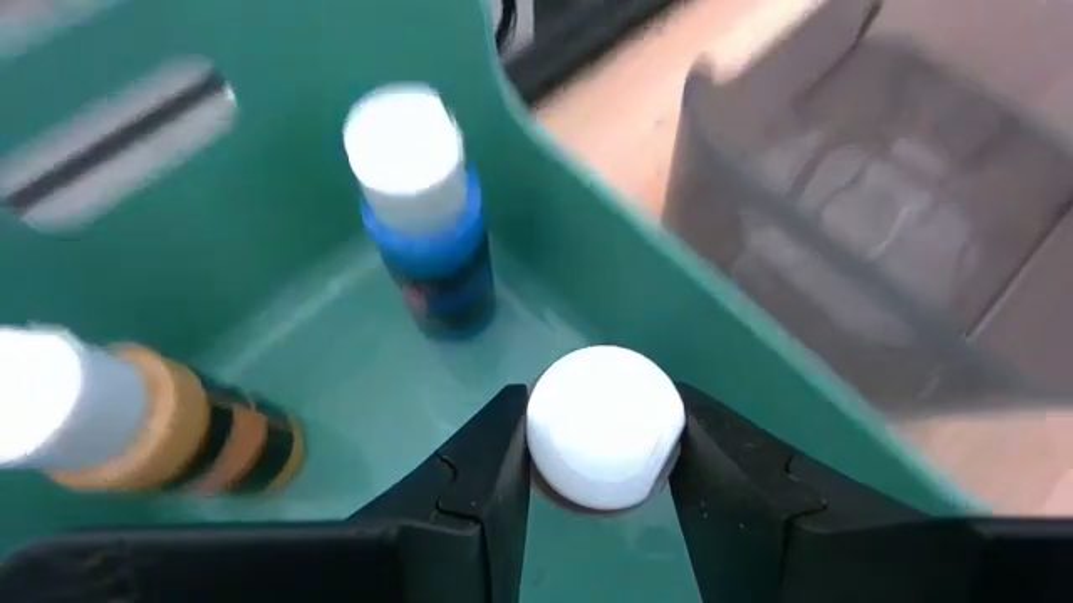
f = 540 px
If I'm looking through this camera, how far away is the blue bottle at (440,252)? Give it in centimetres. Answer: 14.8 cm from the camera.
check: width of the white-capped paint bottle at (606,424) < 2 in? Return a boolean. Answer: true
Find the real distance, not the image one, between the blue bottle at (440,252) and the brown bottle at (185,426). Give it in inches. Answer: Estimated: 3.0 in.
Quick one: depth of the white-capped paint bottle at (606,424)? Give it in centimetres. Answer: Roughly 8.7 cm from the viewpoint.
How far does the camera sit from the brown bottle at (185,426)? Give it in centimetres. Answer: I'd say 13.2 cm.
